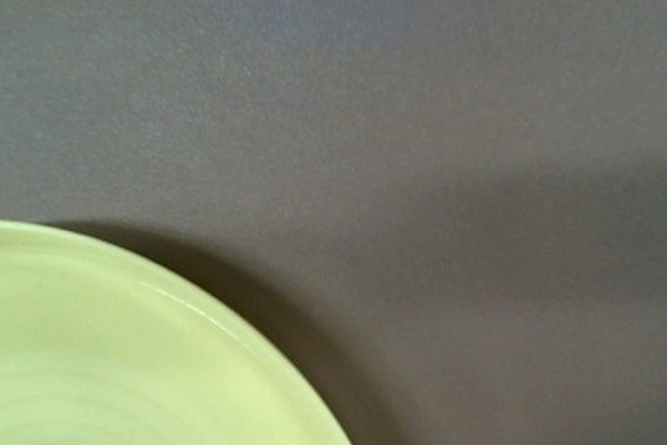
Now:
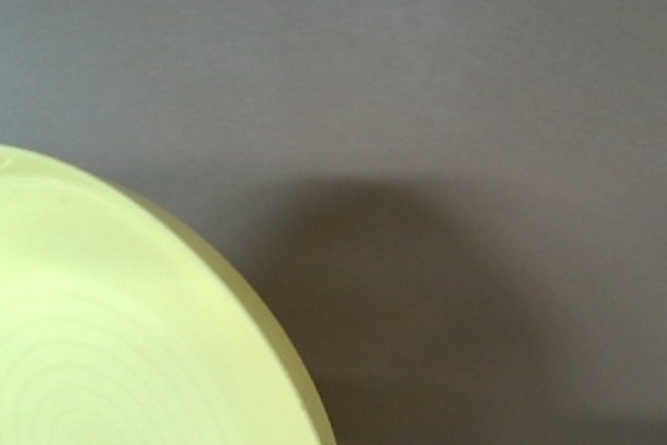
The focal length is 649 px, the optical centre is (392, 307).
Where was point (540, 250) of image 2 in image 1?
[268, 219]
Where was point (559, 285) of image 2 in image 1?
[303, 266]
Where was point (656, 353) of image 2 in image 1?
[453, 342]
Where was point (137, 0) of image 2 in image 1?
out of view
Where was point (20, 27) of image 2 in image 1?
out of view
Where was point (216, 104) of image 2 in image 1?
out of view
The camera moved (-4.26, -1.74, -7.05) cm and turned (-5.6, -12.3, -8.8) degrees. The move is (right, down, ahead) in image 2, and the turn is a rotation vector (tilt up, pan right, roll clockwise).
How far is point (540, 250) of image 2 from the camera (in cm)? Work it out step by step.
Match in image 1: (268, 219)
Lens distortion: small
Corrected for the turn = (268, 219) rotated by (5.6, 12.3, 8.8) degrees = (427, 148)
Shift in x = 427 - 540 = -113 px
Pixels from centre = 427 - 392 = 35 px
Depth = (focal length × move right - pixels from centre × move ahead) / shift = (649 × (-4.26) - 35 × (-7.05)) / (-113) = (-2764.74 - (-246.75)) / (-113) = -2517.99 / (-113) = 22.3 cm
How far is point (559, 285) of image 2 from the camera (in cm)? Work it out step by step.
Match in image 1: (303, 266)
Lens distortion: small
Corrected for the turn = (303, 266) rotated by (5.6, 12.3, 8.8) degrees = (455, 200)
Shift in x = 455 - 559 = -104 px
Pixels from centre = 455 - 392 = 63 px
Depth = (focal length × move right - pixels from centre × move ahead) / shift = (649 × (-4.26) - 63 × (-7.05)) / (-104) = (-2764.74 - (-444.15)) / (-104) = -2320.59 / (-104) = 22.3 cm
